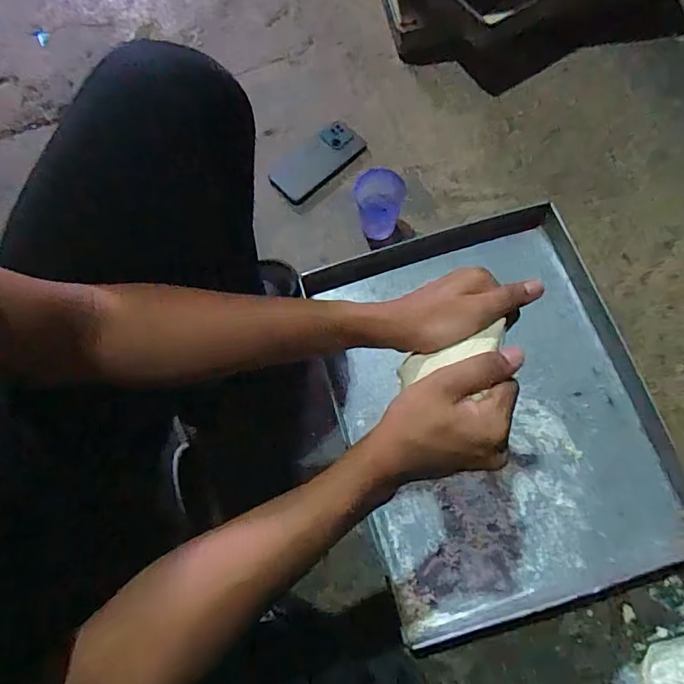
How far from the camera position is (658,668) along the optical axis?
2.064ft

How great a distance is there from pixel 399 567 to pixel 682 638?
35.6 centimetres

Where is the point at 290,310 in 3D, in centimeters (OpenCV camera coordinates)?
(-4.2, -2.7, 40.9)

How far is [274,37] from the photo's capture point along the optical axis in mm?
969

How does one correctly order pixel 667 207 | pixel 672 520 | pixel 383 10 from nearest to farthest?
pixel 672 520 → pixel 667 207 → pixel 383 10

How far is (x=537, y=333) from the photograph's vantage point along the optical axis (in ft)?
2.448

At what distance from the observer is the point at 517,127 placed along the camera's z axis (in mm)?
862

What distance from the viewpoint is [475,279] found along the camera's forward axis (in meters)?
0.411

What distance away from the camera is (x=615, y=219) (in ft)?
2.656

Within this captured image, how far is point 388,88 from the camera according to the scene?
34.93 inches

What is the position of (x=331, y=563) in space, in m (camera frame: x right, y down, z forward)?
(-0.014, 0.294, 0.691)

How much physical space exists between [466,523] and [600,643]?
0.210m

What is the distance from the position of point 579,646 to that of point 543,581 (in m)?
0.085

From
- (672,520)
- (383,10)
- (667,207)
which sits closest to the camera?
(672,520)

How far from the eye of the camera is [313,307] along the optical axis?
41.2cm

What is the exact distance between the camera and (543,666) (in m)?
0.664

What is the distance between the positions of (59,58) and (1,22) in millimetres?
185

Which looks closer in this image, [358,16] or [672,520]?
[672,520]

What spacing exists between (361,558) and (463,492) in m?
0.164

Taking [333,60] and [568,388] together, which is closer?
[568,388]

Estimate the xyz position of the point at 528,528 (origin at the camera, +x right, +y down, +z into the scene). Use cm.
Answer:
(25.3, 25.0, 69.5)

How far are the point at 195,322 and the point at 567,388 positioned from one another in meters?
0.565
